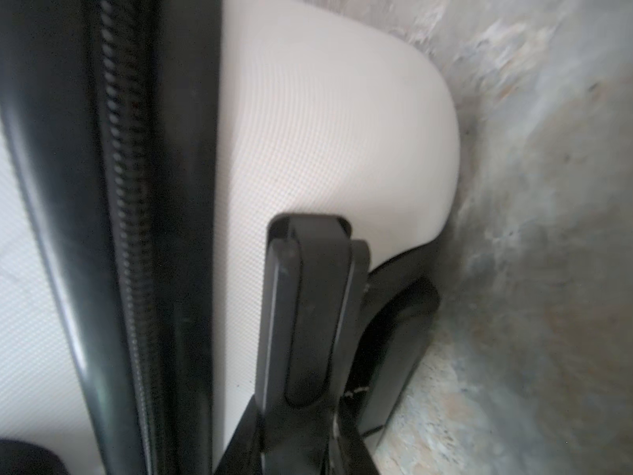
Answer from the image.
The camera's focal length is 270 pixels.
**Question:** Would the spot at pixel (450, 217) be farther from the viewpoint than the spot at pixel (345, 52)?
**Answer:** yes

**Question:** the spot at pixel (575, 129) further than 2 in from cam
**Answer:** yes

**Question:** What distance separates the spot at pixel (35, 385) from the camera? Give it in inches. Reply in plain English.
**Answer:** I'd estimate 2 in.

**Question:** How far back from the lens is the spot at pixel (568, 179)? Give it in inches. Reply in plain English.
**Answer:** The depth is 3 in.

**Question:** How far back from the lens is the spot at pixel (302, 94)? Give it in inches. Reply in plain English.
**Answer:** About 3 in from the camera.

